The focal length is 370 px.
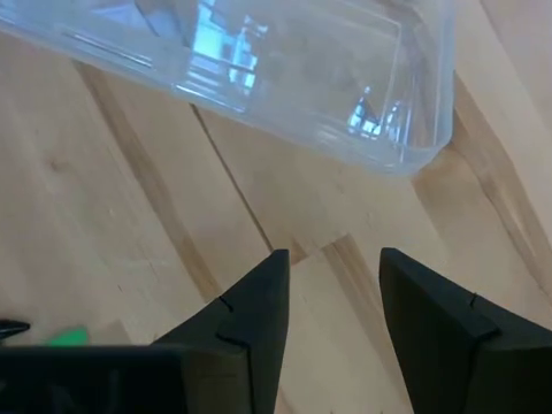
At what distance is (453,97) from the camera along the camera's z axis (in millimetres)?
208

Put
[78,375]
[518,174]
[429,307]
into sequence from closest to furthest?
[78,375], [429,307], [518,174]

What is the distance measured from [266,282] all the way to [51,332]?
18.3 cm

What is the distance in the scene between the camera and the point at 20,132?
212mm

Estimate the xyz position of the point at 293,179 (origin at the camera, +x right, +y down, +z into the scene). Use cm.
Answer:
(1.0, -1.5, 21.0)

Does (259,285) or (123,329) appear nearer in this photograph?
(259,285)

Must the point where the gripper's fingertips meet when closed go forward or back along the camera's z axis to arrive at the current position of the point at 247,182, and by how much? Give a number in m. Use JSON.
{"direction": "forward", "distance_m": 0.102}

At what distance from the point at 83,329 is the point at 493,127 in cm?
25.7

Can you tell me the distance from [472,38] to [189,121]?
17.0cm

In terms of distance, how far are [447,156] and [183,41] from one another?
0.16 metres

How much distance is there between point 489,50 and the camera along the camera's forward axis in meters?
0.21

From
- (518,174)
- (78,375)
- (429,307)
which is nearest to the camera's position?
(78,375)

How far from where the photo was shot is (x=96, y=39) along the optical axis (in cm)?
21.2

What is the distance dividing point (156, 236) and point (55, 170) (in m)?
0.06

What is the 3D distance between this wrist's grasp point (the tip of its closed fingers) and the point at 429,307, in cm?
3.6

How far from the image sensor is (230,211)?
0.689 ft

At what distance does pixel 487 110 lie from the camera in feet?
0.68

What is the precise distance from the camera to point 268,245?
0.688 ft

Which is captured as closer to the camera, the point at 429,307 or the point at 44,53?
the point at 429,307

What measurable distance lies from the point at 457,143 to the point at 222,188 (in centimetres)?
13.6

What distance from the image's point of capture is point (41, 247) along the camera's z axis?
212 mm

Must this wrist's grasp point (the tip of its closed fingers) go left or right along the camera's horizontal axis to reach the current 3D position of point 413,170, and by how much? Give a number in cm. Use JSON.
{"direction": "right", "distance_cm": 5.8}

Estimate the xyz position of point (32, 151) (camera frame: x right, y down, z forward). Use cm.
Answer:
(-13.0, -3.0, 21.2)

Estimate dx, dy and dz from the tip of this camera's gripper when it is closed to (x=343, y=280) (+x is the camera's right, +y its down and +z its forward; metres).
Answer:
(0.018, 0.023, 0.101)

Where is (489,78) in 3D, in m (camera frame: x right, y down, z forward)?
(0.125, -0.075, 0.208)

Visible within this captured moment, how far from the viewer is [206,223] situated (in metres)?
0.21
